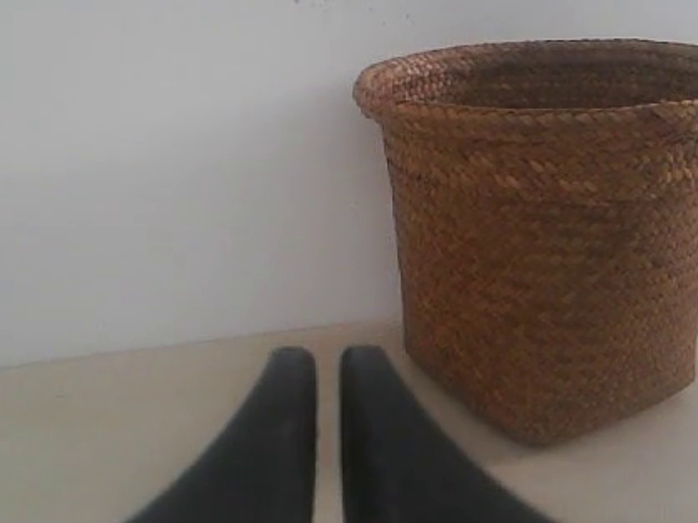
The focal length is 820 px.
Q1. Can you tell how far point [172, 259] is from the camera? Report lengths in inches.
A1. Approximately 26 in

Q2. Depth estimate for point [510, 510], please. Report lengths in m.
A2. Approximately 0.07 m

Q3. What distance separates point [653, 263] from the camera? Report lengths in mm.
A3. Approximately 500 mm

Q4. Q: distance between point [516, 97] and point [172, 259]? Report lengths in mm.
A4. Approximately 313 mm

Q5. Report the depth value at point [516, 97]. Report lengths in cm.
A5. Approximately 68 cm

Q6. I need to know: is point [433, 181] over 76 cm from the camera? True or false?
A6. False

